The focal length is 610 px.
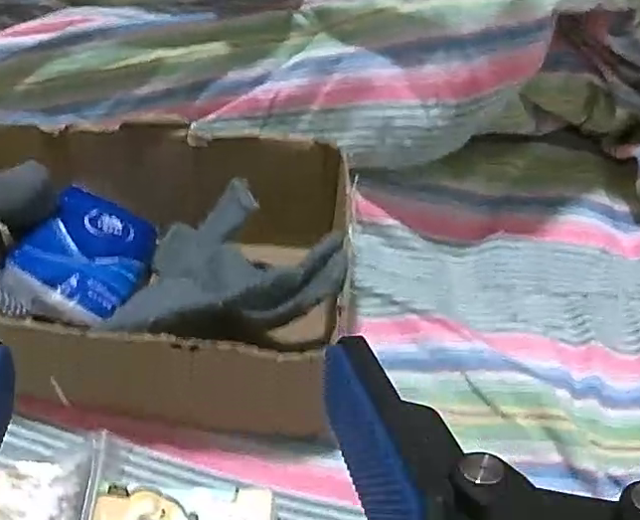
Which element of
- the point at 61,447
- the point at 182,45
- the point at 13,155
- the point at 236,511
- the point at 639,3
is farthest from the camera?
the point at 182,45

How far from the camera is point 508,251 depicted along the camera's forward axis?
0.325 metres

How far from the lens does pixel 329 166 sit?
291mm

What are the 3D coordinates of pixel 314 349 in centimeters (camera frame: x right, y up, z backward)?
(-0.1, -3.1, -21.3)

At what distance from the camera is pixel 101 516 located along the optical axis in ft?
0.641

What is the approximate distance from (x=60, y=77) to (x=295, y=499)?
0.277 metres

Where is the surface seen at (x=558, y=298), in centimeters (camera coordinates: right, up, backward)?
(12.4, -2.2, -30.1)

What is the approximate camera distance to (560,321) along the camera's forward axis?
0.291 meters

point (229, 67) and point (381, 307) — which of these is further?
point (229, 67)

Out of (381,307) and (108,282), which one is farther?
(381,307)

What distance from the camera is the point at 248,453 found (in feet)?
0.798

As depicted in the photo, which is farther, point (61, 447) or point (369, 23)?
point (369, 23)

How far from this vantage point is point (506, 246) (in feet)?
1.071

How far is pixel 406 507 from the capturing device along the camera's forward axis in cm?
8.2

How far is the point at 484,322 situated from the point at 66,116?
274mm

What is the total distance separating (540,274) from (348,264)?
0.449ft

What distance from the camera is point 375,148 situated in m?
0.310

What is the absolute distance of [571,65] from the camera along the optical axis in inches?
12.38

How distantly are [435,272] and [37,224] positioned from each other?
0.663ft

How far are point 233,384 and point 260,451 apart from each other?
0.150 feet

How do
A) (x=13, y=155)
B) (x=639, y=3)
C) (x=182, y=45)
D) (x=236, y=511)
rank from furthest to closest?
(x=182, y=45)
(x=13, y=155)
(x=639, y=3)
(x=236, y=511)

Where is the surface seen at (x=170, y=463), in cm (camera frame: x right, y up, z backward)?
(-5.7, -8.5, -23.7)

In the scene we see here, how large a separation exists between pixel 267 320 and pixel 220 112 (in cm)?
18.0
